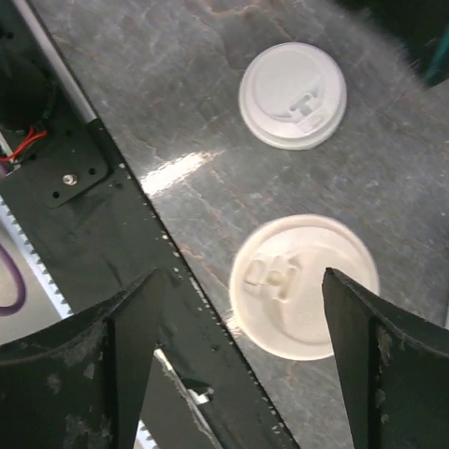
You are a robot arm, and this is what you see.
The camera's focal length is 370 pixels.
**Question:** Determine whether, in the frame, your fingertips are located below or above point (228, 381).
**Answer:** The fingertips appear above point (228, 381) in the frame.

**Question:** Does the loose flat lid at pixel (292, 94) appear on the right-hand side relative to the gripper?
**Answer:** Yes

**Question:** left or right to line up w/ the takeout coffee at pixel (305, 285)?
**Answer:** The takeout coffee at pixel (305, 285) is positioned to the gripper's right.

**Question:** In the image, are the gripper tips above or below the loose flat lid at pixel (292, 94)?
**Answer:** In the image, the gripper tips are below the loose flat lid at pixel (292, 94).

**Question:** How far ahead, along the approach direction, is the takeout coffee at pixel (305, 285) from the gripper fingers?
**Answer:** The remaining forward travel before the fingers are even with the takeout coffee at pixel (305, 285) is 0.032 meters.

